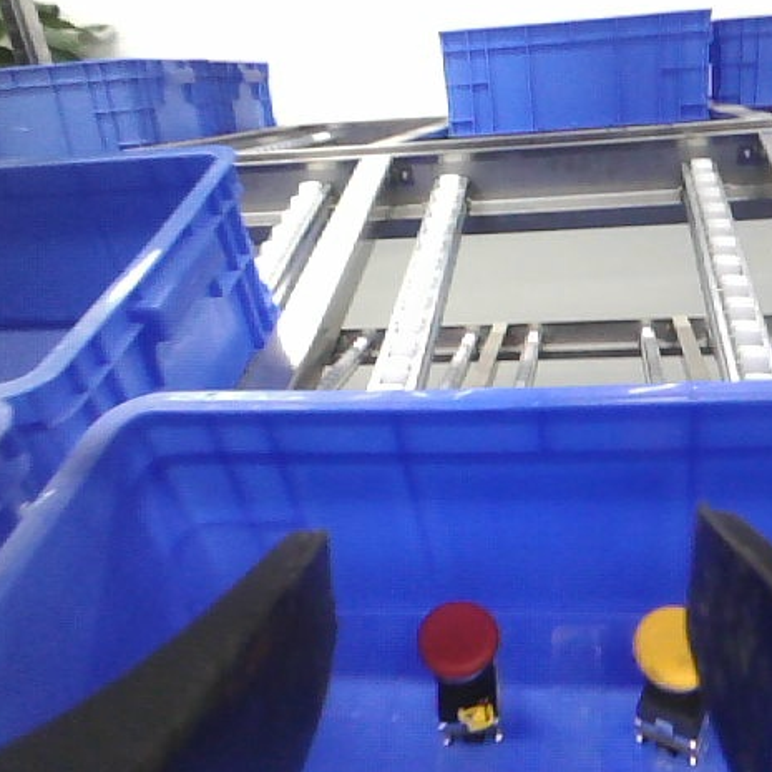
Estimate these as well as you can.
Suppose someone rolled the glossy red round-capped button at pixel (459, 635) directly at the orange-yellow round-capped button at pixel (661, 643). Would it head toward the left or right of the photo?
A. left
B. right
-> B. right
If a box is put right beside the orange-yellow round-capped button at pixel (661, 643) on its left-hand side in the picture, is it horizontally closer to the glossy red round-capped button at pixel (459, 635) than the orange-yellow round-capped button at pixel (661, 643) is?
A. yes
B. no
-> A. yes
